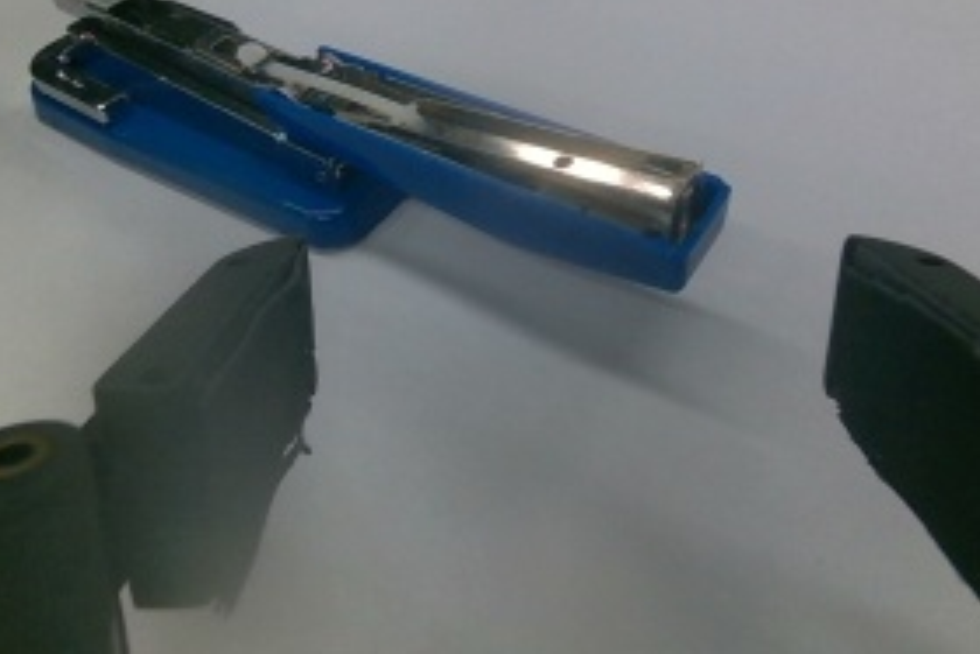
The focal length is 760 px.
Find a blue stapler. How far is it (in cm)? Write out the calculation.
Pixel: (306, 138)
Endpoints: (330, 247), (390, 72)
Size in the image = sqrt((390 - 330)**2 + (247 - 72)**2) = 185 px
Real size ~ 4.6 cm
Depth = focal length * real size / size in the image = 760 * 4.6 / 185 = 18.9 cm
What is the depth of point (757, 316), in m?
0.172
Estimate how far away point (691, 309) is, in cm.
17.4
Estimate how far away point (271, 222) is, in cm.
19.6
